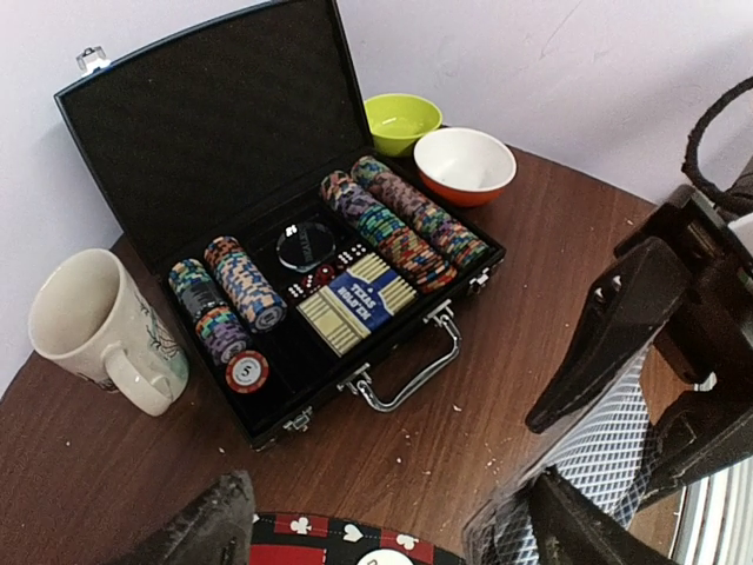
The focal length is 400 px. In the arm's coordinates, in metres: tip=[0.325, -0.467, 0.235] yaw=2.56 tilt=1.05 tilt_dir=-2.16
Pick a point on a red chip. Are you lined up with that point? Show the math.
Red chip: at (247, 373)
Where the gripper would land if it went straight down: (390, 524)
Gap right in the image ≈ -0.122 m
Gap up in the image ≈ 0.115 m
Image right, in the arm's axes = (cos(yaw), sin(yaw)) = (cos(2.56), sin(2.56)) = (-0.836, 0.549)
Image up, in the arm's axes = (-sin(yaw), cos(yaw)) = (-0.549, -0.836)
Move = gap right × image right + gap up × image up = -0.122 × (-0.836, 0.549) + 0.115 × (-0.549, -0.836) = (0.039, -0.163) m
Target = tip + move = (0.325, -0.467) + (0.039, -0.163) = (0.364, -0.630) m
Distance to move = √(0.039² + (-0.163)²) = 0.168 m
Lined up (within 0.02 m)? 0.168 ≥ 0.02, so no
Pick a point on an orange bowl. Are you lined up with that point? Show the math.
Orange bowl: at (466, 165)
Where the gripper would land if it went straight down: (390, 524)
Gap right in the image ≈ 0.089 m
Gap up in the image ≈ 0.383 m
Image right, in the arm's axes = (cos(yaw), sin(yaw)) = (cos(2.56), sin(2.56)) = (-0.836, 0.549)
Image up, in the arm's axes = (-sin(yaw), cos(yaw)) = (-0.549, -0.836)
Move = gap right × image right + gap up × image up = 0.089 × (-0.836, 0.549) + 0.383 × (-0.549, -0.836) = (-0.285, -0.271) m
Target = tip + move = (0.325, -0.467) + (-0.285, -0.271) = (0.040, -0.738) m
Distance to move = √((-0.285)² + (-0.271)²) = 0.393 m
Lined up (within 0.02 m)? 0.393 ≥ 0.02, so no
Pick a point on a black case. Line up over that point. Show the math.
Black case: at (210, 134)
Where the gripper would land if it went straight down: (390, 524)
Gap right in the image ≈ -0.179 m
Gap up in the image ≈ 0.310 m
Image right, in the arm's axes = (cos(yaw), sin(yaw)) = (cos(2.56), sin(2.56)) = (-0.836, 0.549)
Image up, in the arm's axes = (-sin(yaw), cos(yaw)) = (-0.549, -0.836)
Move = gap right × image right + gap up × image up = -0.179 × (-0.836, 0.549) + 0.310 × (-0.549, -0.836) = (-0.021, -0.357) m
Target = tip + move = (0.325, -0.467) + (-0.021, -0.357) = (0.304, -0.824) m
Distance to move = √((-0.021)² + (-0.357)²) = 0.358 m
Lined up already (within 0.02 m)? 0.358 ≥ 0.02, so no
